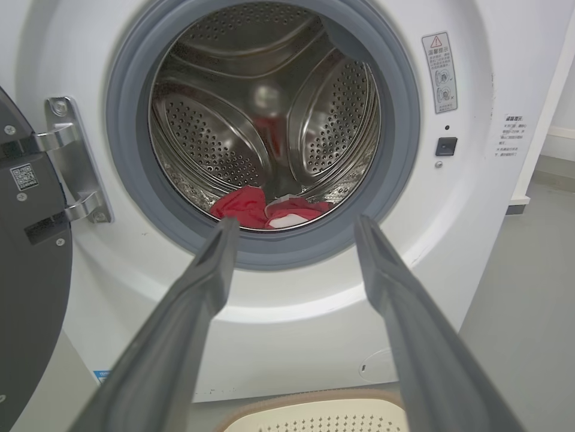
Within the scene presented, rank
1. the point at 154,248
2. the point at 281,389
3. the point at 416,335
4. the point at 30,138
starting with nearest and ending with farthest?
the point at 416,335, the point at 30,138, the point at 154,248, the point at 281,389

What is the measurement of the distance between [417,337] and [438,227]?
0.360m

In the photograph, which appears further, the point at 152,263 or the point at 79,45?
the point at 152,263

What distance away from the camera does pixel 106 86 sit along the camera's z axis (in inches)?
11.33

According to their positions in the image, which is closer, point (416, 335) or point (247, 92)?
point (416, 335)

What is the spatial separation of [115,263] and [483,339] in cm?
74.1

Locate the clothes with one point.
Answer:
[268, 211]

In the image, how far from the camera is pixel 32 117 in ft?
0.936

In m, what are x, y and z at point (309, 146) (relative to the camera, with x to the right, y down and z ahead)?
(0.058, -0.182, 0.759)

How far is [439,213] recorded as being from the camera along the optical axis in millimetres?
374

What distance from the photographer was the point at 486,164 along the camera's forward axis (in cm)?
32.8

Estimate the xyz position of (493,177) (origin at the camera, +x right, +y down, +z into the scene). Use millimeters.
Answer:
(249, -46, 337)

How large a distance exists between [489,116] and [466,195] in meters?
0.095

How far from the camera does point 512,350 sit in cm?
61.3

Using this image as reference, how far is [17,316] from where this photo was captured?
0.275m

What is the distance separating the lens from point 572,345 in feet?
1.983

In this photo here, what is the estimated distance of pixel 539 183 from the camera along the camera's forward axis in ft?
4.314

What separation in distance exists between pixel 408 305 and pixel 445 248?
37.0 centimetres
